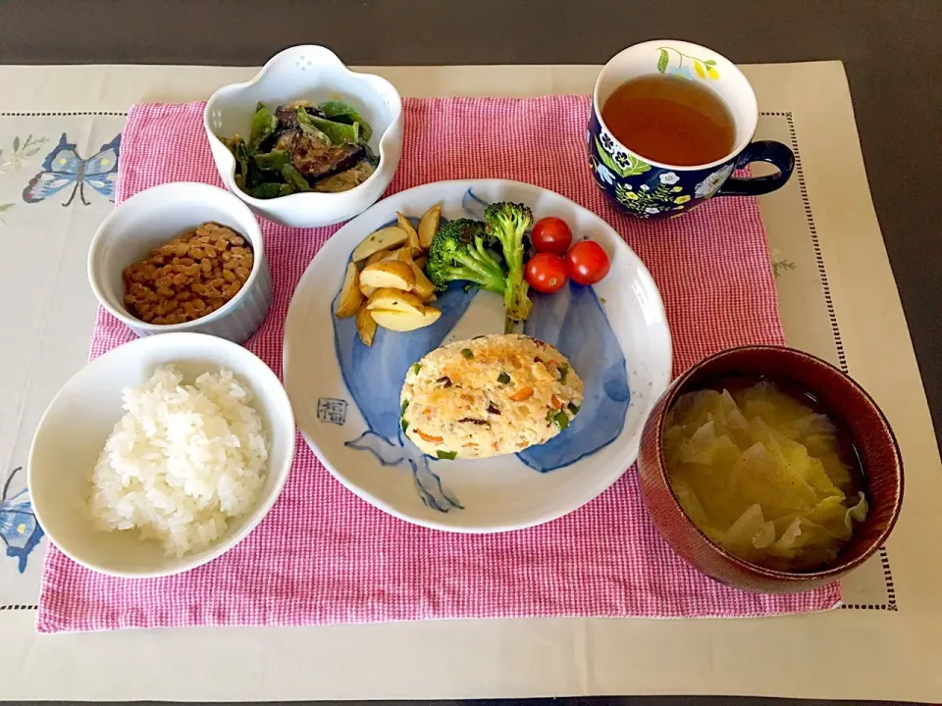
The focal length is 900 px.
Work out how far the red lacquer soup bowl at (832,405) is from the camera's viewpoint. 17.6 inches
Please give distance of the pink gingham placemat at (401,555) from the blue and white floral mug at (672,179). 10.1 inches
Determine whether the large white plate is located at a distance greater than 14 inches from the camera. (yes/no) Yes
